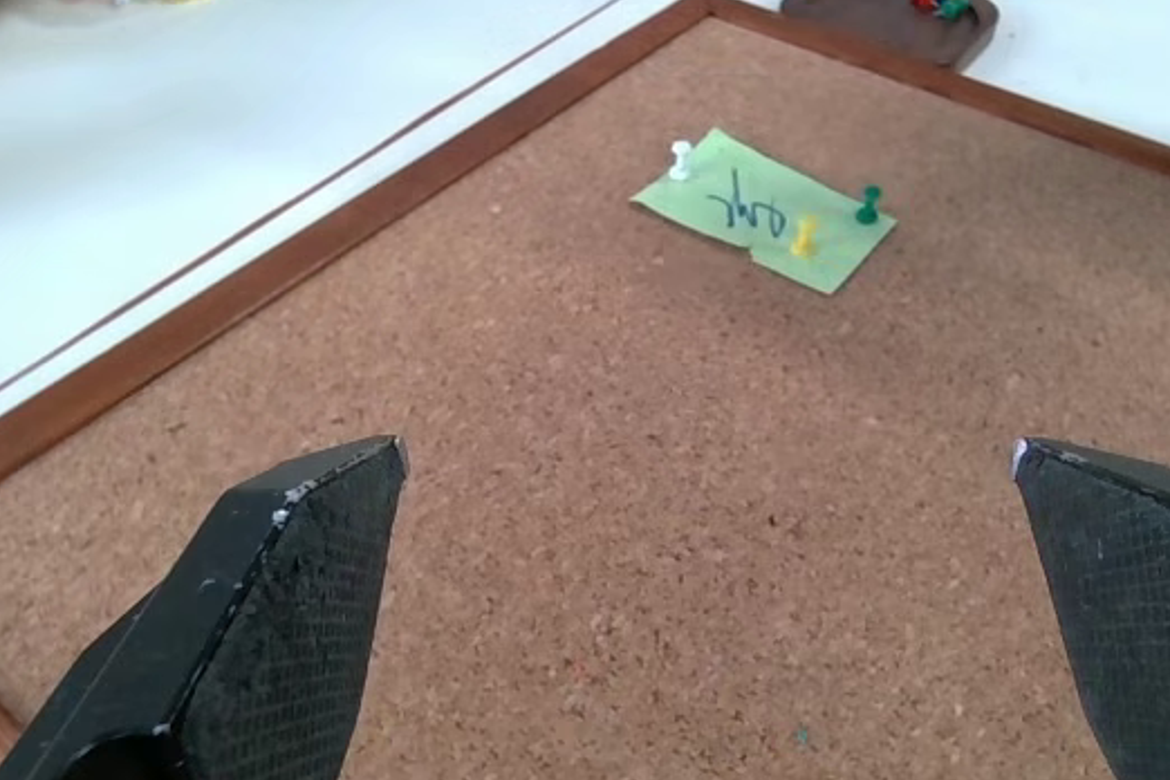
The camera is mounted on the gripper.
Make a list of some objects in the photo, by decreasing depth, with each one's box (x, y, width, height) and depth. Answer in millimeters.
green paper note: [632, 128, 262, 166], 308 mm
yellow push pin: [791, 215, 27, 43], 291 mm

